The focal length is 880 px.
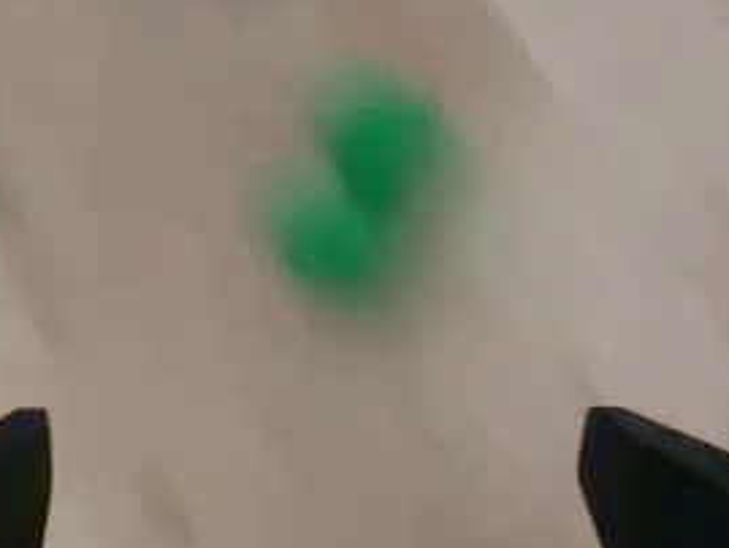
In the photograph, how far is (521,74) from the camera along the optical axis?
0.905 feet

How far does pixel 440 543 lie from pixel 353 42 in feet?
0.542

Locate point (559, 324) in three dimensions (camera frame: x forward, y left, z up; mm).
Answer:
(246, -51, -14)

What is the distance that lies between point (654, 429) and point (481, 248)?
16.1cm

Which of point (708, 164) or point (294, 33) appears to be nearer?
point (708, 164)

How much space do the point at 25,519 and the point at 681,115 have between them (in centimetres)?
21.7

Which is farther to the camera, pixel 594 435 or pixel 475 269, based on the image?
pixel 475 269

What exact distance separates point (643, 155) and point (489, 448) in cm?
9.1

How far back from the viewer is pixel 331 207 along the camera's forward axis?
0.262 m

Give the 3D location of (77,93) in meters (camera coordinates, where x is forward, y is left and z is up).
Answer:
(0.340, 0.115, 0.072)

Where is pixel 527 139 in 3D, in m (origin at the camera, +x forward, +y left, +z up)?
(0.268, -0.046, 0.039)

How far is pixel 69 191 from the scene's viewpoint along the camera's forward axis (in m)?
0.324

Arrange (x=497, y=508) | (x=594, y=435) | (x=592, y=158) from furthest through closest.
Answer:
(x=592, y=158) → (x=497, y=508) → (x=594, y=435)

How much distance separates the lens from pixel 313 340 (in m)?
0.269

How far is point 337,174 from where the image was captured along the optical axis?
265mm

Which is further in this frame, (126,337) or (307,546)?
(126,337)

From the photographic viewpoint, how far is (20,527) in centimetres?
8.8

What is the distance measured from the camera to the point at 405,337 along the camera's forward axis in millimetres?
259

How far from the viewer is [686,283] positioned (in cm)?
23.9

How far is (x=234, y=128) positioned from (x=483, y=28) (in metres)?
0.089

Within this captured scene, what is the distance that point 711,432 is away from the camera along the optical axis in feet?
0.739

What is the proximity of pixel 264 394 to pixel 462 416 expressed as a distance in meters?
0.061

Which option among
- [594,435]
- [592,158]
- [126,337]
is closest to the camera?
[594,435]
